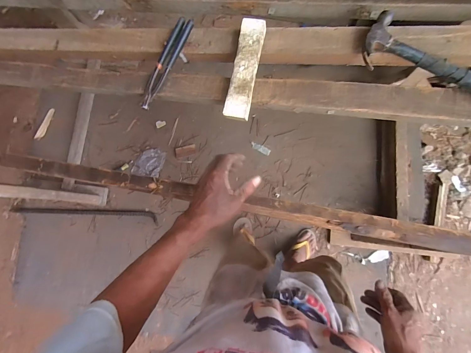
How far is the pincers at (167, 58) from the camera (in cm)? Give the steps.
Opposite edges: (187, 20), (142, 108)
Actual span: about 21.8 cm
Span in pixels = sqrt((187 - 142)^2 + (108 - 20)^2) = 99 px
Focal length: about 250 px
Distance = focal length * actual span / span in pixels = 250 * 21.8 / 99 = 55.1 cm
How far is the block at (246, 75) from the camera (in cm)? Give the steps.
Opposite edges: (254, 18), (234, 118)
Actual span: about 20.5 cm
Span in pixels = sqrt((254 - 234)^2 + (118 - 18)^2) = 102 px
Distance = focal length * actual span / span in pixels = 250 * 20.5 / 102 = 50.2 cm
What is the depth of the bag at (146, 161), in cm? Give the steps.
Opposite edges: (133, 163), (164, 163)
Actual span: about 17.3 cm
Span in pixels = 164 - 133 = 31 px
Distance = focal length * actual span / span in pixels = 250 * 17.3 / 31 = 139.5 cm
